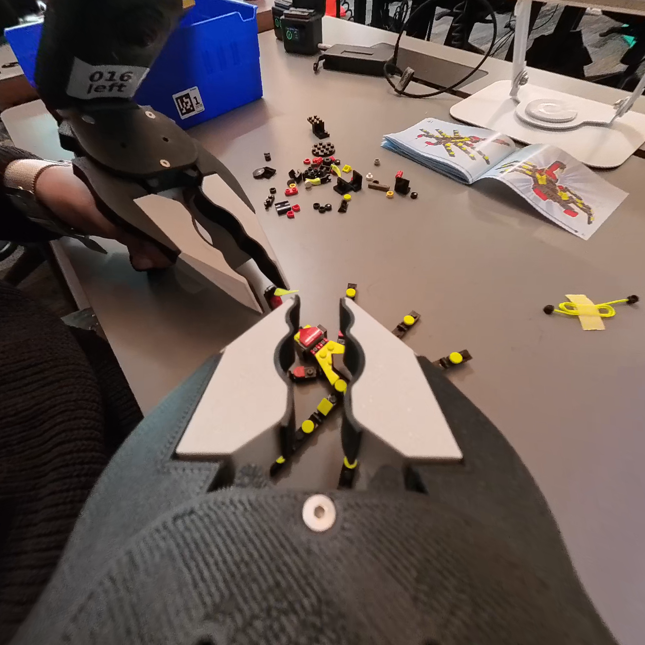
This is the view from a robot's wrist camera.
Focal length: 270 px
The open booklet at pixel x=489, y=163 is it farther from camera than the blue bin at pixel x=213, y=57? No.
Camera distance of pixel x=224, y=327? The camera is 9.1 inches from pixel x=224, y=327.
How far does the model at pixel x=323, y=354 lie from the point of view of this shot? Estimated at 7.6 inches.
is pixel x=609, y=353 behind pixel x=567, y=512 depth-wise Yes.
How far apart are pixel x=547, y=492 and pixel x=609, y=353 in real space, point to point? 4.7 inches
